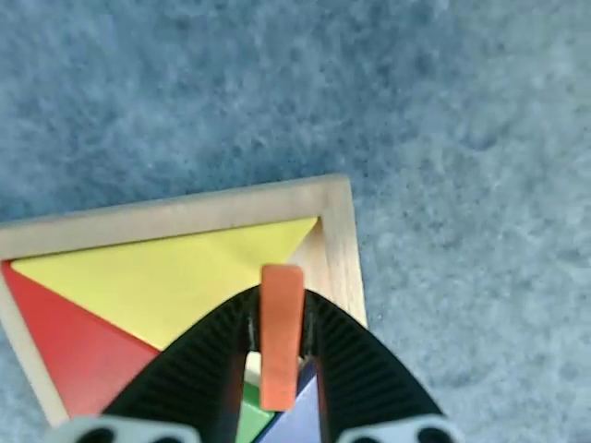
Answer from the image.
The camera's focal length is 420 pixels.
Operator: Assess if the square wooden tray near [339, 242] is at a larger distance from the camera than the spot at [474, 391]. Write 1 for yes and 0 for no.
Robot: 0
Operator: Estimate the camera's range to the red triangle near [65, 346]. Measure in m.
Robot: 0.140 meters
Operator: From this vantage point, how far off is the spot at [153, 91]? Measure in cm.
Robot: 12.0 centimeters
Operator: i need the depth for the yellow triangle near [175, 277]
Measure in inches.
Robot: 5.2 inches
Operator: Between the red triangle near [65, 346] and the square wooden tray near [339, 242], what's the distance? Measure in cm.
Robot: 9.8 centimeters
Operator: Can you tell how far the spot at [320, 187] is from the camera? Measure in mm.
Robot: 122 millimeters
